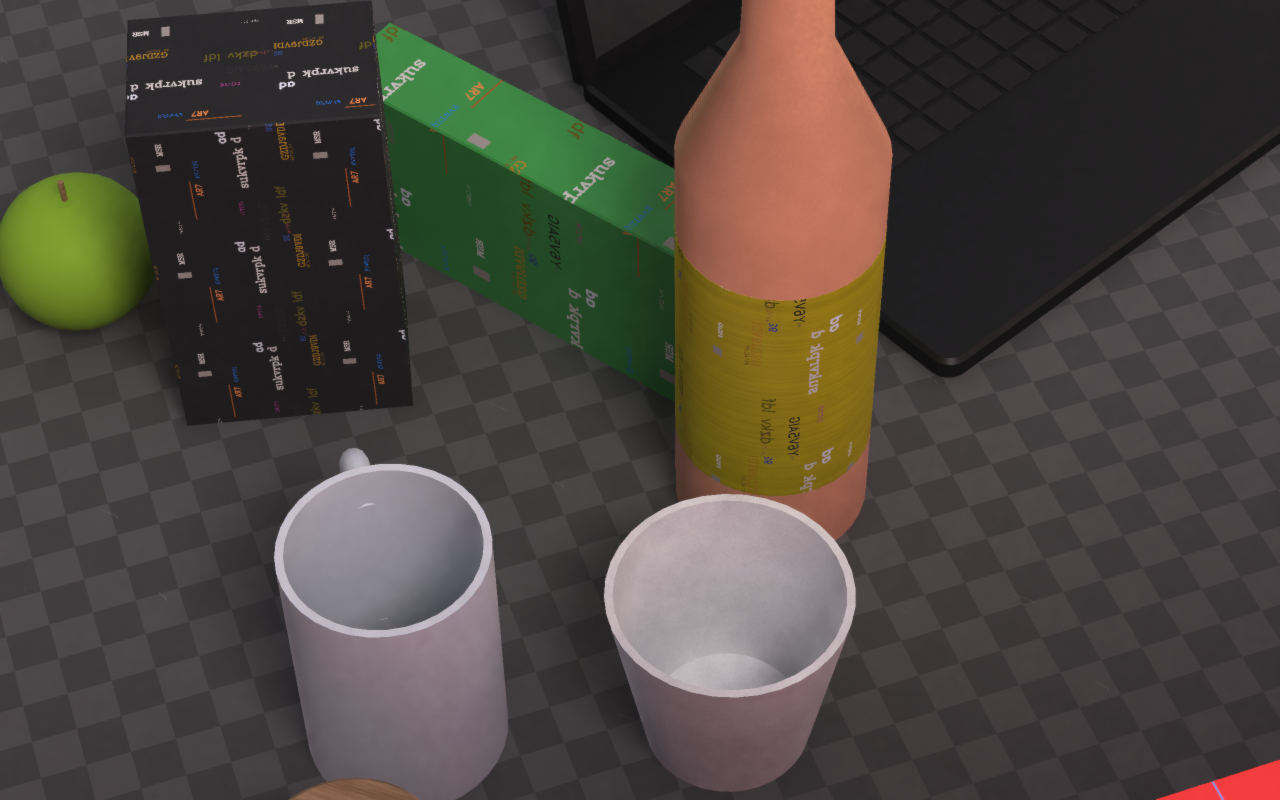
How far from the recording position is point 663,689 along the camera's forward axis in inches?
37.28

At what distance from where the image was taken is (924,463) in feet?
3.625

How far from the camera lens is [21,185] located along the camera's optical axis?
121.3 centimetres

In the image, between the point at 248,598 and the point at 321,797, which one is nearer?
the point at 321,797

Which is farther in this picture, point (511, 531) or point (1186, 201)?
point (1186, 201)

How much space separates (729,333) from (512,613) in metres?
0.155

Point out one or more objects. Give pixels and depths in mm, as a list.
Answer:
- mug [387,577]: 1012 mm

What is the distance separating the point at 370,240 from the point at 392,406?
0.323 ft

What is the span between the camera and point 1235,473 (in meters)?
1.099

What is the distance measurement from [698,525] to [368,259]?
17.2 centimetres

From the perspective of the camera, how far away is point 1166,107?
121.9 centimetres

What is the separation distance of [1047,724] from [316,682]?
0.898ft

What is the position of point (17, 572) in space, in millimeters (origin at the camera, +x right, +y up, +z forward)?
(-244, -68, 1075)

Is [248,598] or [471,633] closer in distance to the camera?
[471,633]

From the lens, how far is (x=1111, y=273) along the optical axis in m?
1.171

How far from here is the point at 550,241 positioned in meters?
1.107

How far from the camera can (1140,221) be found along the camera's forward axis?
1.174m

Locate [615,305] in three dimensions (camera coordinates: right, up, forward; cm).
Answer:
(-1.0, 3.8, 110.8)
